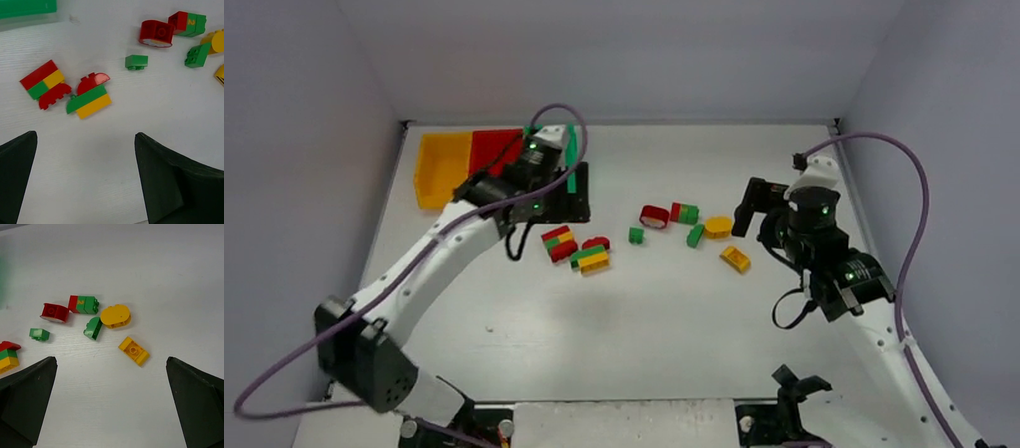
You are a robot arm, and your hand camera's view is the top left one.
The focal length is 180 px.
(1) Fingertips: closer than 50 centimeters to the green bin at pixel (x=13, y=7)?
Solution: yes
